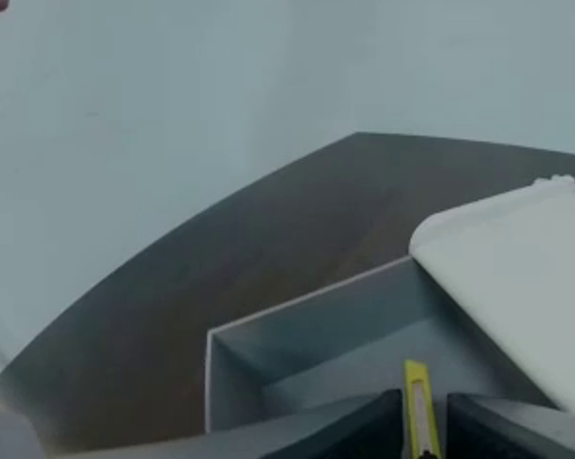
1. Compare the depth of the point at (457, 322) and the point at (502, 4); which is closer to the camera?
point at (457, 322)
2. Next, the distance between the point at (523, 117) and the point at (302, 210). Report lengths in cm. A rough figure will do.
47
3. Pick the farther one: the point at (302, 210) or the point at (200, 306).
point at (302, 210)
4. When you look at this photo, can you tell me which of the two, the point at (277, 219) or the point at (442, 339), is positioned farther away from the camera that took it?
point at (277, 219)
